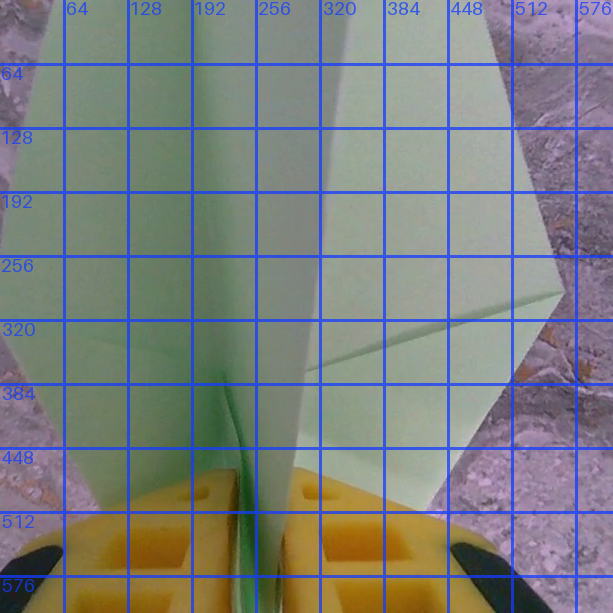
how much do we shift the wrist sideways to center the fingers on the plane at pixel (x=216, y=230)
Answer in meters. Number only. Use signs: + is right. -0.007
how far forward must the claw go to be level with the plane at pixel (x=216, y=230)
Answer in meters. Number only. 0.014
